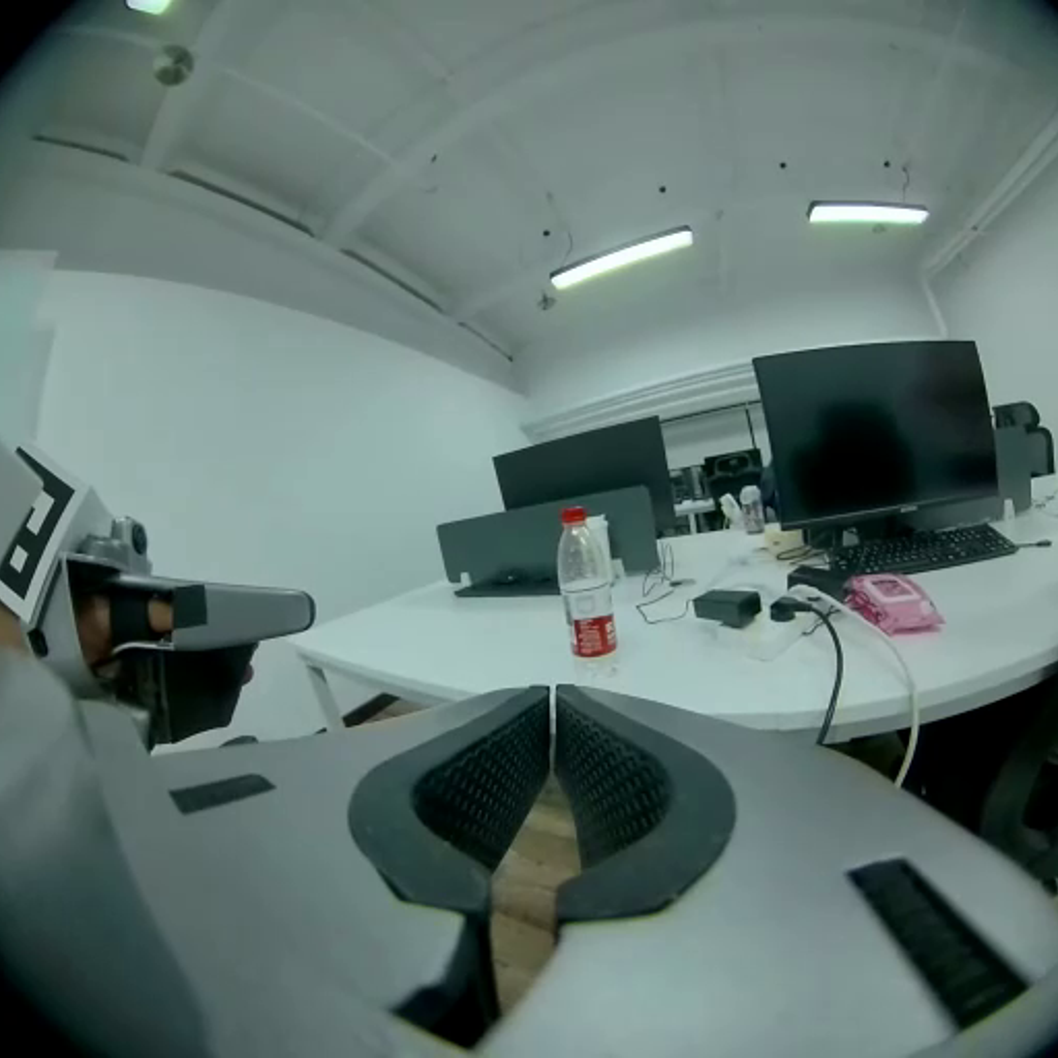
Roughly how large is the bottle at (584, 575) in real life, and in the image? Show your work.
True size ≈ 19.6 cm
Edge pixels: (576, 506), (595, 658)
Apparent size = √((595 - 576)² + (658 - 506)²) = 153 px
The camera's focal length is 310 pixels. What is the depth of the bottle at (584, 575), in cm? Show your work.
Depth = focal length · true size / apparent size = 310 · 19.6 / 153 = 39.7 cm
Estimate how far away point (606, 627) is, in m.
0.385
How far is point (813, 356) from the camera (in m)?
0.484
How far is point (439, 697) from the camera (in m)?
0.447
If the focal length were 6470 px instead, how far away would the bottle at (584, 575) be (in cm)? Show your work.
Depth = focal length · true size / apparent size = 6470 · 19.6 / 153 = 828.8 cm
